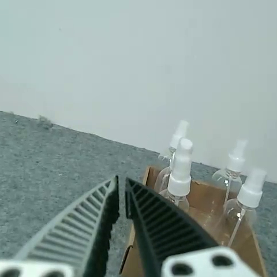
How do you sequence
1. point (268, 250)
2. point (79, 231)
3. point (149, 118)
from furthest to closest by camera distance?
1. point (149, 118)
2. point (268, 250)
3. point (79, 231)

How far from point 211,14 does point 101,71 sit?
25.0cm

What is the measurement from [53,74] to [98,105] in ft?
0.394

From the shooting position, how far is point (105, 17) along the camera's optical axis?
1.696 ft

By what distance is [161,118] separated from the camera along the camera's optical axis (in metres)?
0.606

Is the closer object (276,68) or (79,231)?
(79,231)

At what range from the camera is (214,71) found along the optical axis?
1.730 feet

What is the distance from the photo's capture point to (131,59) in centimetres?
54.6

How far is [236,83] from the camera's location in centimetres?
53.1

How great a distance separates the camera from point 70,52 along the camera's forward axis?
564 millimetres

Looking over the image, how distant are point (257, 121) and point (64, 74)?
0.441 metres

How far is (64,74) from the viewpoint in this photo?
0.594 m

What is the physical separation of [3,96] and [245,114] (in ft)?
1.840

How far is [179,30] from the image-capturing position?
50.2 centimetres

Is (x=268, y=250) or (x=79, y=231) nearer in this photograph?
(x=79, y=231)

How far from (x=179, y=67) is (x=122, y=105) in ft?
0.514

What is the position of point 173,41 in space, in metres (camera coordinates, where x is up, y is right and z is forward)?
(0.191, 0.069, 0.516)

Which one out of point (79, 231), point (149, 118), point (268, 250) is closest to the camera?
point (79, 231)

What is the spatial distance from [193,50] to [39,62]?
333mm

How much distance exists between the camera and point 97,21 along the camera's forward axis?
52.4 centimetres

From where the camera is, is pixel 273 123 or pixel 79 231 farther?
pixel 273 123

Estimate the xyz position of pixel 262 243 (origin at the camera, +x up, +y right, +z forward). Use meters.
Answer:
(-0.177, 0.210, 0.433)

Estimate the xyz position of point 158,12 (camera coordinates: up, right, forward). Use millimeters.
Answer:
(234, 38, 488)
